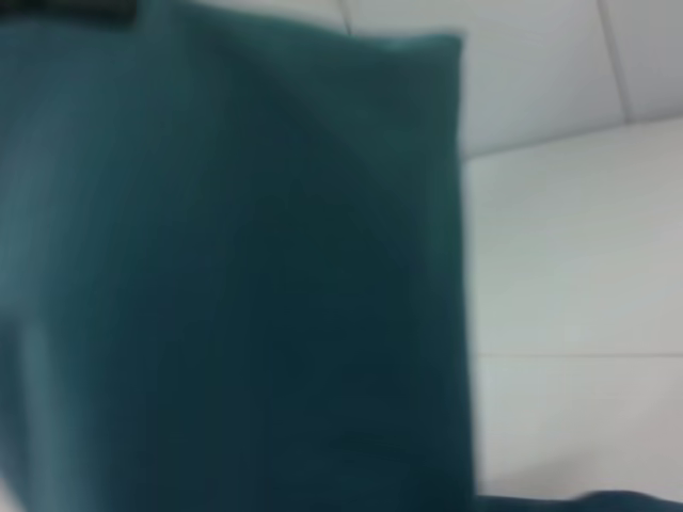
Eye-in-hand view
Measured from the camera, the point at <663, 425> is 32.8 cm away.
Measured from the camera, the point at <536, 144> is 98.3 cm away.
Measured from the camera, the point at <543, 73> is 93.4 cm away.
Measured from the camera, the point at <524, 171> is 88.5 cm away.
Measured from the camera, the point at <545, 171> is 84.8 cm away.
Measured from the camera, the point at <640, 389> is 36.0 cm away.
